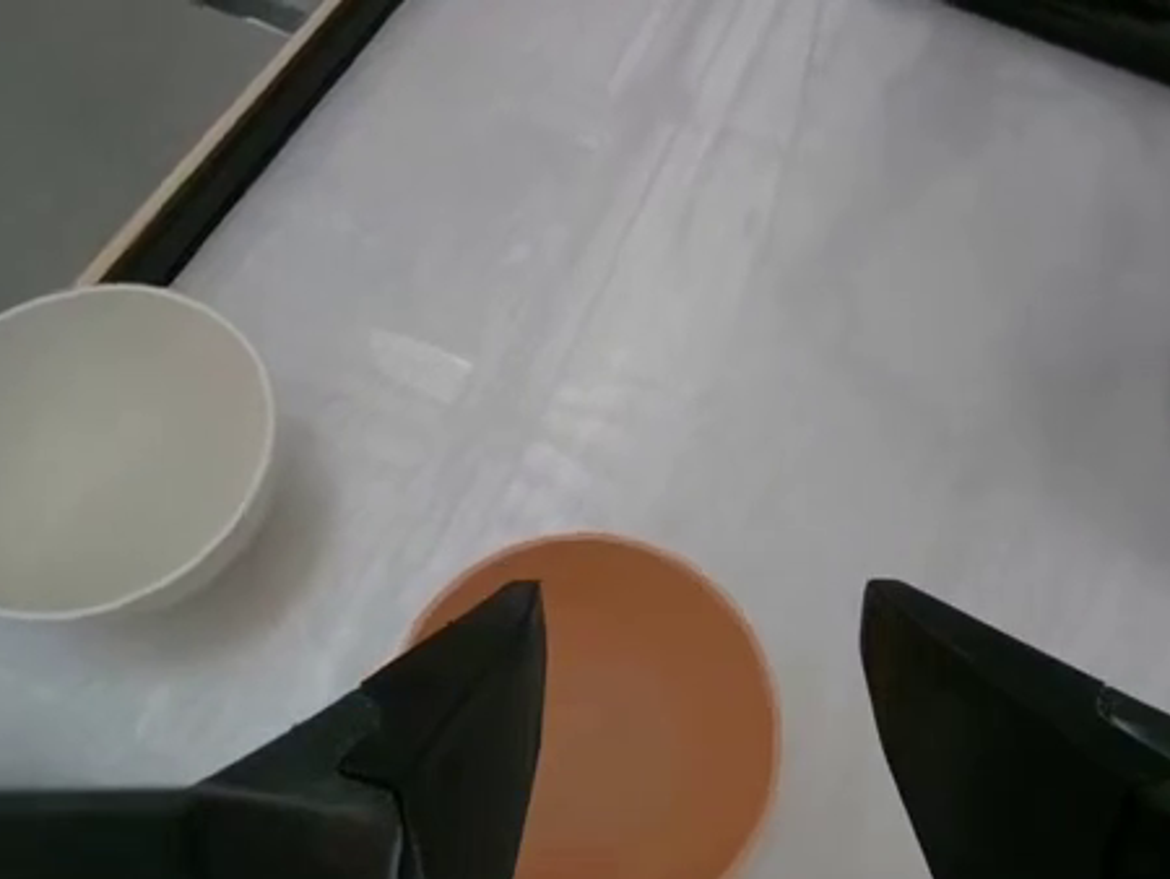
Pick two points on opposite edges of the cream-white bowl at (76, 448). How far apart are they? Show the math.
True size ~ 14.3 cm
Opposite edges: (76, 287), (76, 617)
Size in pixels = 617 - 287 = 330 px
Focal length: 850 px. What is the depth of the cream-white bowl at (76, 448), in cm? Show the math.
Depth = focal length * true size / size in pixels = 850 * 14.3 / 330 = 36.8 cm
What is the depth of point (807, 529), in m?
0.436
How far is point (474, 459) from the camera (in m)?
0.433
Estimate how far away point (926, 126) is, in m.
0.572
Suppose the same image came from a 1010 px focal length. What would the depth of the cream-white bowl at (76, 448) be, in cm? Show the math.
Depth = focal length * true size / size in pixels = 1010 * 14.3 / 330 = 43.8 cm
